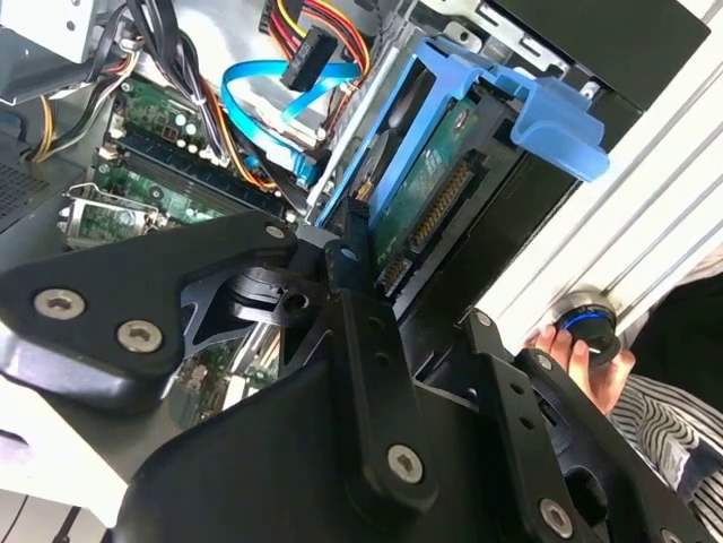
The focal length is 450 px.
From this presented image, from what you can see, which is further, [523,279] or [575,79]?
[523,279]

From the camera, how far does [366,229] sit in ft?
0.471

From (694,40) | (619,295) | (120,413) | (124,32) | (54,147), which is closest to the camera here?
(120,413)

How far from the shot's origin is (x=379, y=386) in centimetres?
7.5

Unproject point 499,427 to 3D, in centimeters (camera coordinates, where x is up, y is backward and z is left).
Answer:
(-2.9, -8.1, -2.6)

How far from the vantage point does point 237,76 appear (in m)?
0.215

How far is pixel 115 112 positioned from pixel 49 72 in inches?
4.30

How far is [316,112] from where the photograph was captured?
1.114 ft

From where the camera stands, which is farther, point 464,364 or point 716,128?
point 716,128

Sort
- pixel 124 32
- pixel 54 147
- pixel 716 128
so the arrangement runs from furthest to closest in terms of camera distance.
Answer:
pixel 716 128 > pixel 54 147 > pixel 124 32

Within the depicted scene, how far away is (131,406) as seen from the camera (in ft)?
0.210

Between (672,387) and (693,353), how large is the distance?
0.062m

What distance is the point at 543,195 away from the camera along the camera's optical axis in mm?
105

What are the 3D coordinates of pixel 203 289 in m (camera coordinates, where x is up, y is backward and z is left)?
(-0.004, -0.090, 0.031)

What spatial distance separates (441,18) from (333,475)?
18.6 cm

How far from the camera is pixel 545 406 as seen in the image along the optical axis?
0.352 ft

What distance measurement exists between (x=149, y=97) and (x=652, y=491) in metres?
0.369

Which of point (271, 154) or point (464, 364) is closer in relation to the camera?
point (464, 364)

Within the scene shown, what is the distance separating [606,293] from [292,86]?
0.417m

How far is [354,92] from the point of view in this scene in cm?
27.1

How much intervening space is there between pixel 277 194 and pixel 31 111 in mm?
198

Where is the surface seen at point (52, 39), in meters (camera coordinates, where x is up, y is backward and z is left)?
(0.094, -0.181, 0.125)

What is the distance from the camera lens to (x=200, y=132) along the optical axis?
34.2 centimetres
